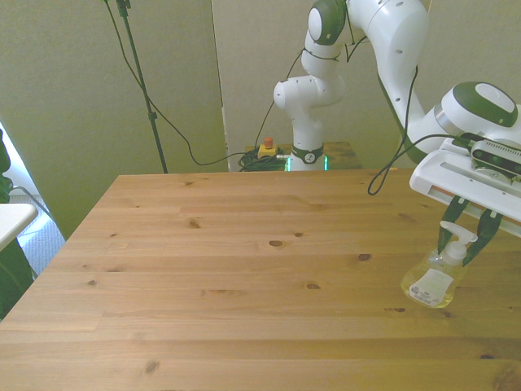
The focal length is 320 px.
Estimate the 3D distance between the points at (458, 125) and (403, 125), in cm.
13.3
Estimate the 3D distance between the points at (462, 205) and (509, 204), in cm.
5.8
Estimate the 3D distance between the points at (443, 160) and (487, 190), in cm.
7.7
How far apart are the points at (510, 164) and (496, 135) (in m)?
0.065
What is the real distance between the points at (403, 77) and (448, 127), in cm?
17.3
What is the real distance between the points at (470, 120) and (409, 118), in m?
0.141
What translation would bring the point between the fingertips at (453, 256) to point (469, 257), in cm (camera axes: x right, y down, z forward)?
1.1, -0.1, -1.5
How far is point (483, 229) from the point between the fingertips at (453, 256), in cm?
5.9
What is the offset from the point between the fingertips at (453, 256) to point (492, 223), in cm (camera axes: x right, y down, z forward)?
6.2, -4.2, 1.6
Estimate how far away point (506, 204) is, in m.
0.449
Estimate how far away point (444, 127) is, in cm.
55.5
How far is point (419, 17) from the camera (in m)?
0.603
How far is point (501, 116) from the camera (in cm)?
50.3
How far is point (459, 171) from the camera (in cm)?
50.0
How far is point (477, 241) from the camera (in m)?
0.422
